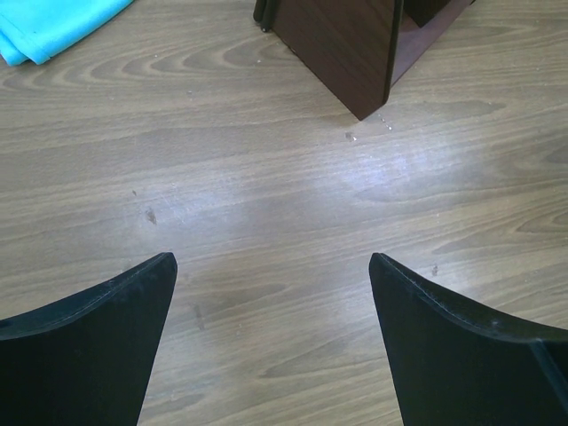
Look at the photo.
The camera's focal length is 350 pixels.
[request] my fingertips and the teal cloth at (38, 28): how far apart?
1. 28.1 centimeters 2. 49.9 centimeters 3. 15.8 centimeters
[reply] 1
